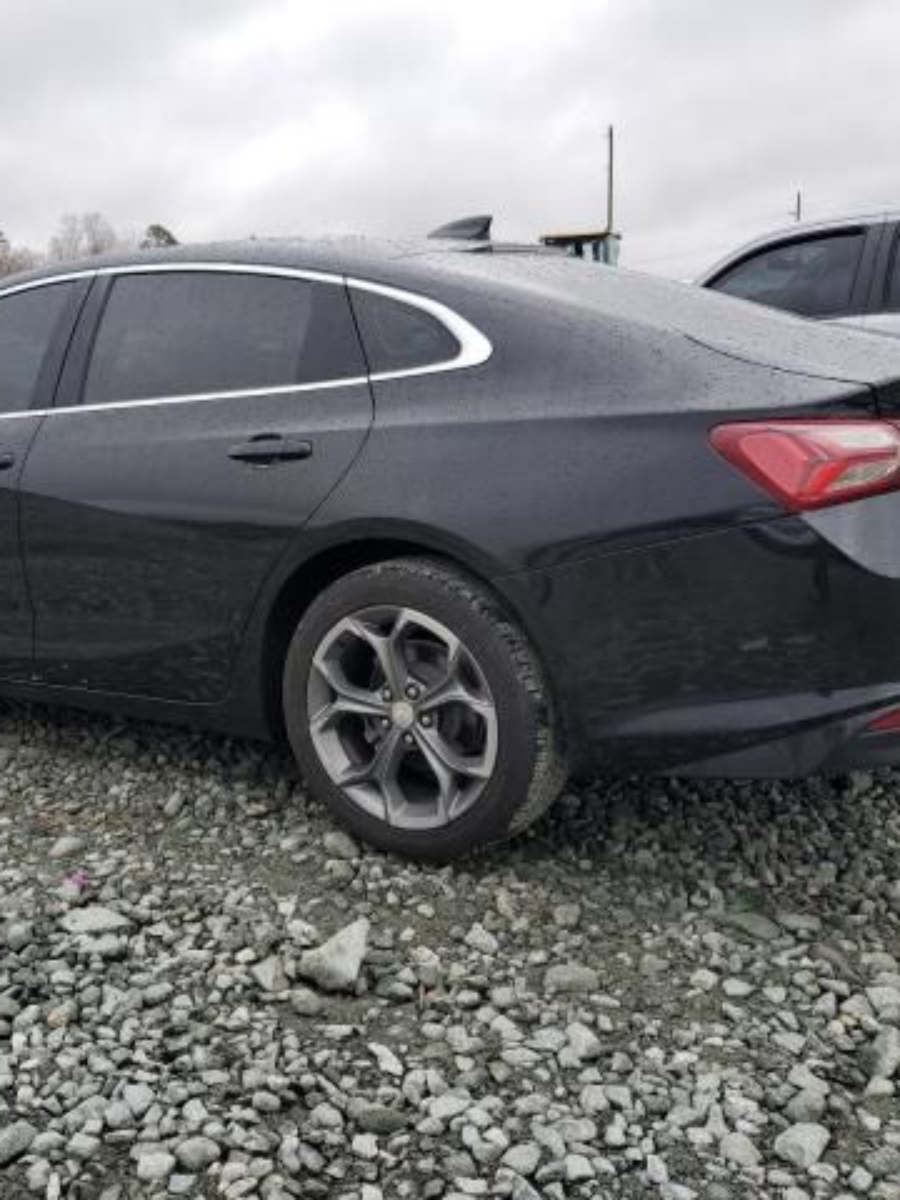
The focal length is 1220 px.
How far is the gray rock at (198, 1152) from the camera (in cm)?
201.0
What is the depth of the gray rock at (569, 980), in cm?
249.4
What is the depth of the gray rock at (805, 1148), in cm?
199.7
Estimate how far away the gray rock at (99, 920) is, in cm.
277.7
